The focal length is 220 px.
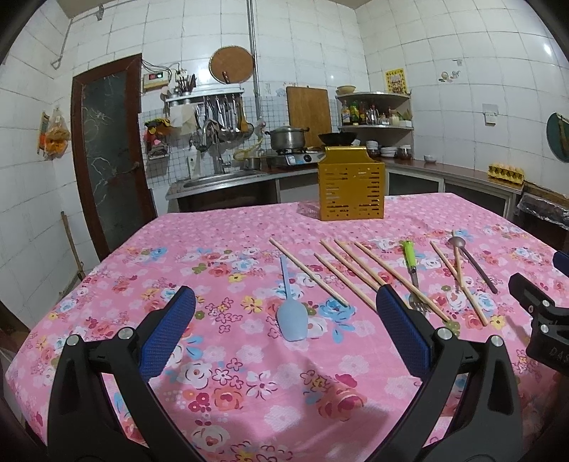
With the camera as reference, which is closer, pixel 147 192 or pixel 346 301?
pixel 346 301

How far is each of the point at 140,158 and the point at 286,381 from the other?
1712mm

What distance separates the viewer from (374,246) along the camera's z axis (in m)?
0.357

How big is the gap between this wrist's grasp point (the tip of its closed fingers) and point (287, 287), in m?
0.152

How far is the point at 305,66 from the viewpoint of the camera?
5.329ft

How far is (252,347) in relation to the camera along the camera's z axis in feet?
0.625

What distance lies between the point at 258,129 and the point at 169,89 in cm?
79.5

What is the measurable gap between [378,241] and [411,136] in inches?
76.57

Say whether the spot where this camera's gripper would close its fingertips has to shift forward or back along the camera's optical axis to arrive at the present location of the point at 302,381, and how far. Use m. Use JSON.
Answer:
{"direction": "forward", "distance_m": 0.019}

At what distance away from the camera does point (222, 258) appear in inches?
14.46

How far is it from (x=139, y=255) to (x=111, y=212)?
1.425 metres

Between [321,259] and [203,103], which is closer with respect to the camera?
[321,259]

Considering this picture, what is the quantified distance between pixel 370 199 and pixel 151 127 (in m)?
1.388

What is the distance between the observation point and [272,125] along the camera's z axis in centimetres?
167.9

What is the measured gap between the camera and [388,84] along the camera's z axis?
1748 mm

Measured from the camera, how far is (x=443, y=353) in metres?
0.050

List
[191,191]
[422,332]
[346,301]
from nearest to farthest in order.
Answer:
[422,332], [346,301], [191,191]

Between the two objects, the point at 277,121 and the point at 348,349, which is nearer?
the point at 348,349

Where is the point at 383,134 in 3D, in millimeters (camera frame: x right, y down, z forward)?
(1045, -969, 2000)

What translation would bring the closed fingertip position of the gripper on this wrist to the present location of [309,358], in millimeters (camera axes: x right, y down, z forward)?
(24, 85, 44)

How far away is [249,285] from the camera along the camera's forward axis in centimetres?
28.8

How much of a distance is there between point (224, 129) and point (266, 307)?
1431 mm

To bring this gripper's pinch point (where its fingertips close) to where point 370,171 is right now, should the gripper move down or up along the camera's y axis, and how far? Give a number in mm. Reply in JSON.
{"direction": "up", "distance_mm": 155}

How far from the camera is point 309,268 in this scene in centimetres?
31.8

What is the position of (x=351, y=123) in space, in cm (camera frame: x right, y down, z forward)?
(63.7, -97.7, 185.9)

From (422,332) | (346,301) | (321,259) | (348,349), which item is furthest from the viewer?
(321,259)

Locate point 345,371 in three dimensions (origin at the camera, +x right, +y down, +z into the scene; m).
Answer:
(0.053, 0.125, 0.155)
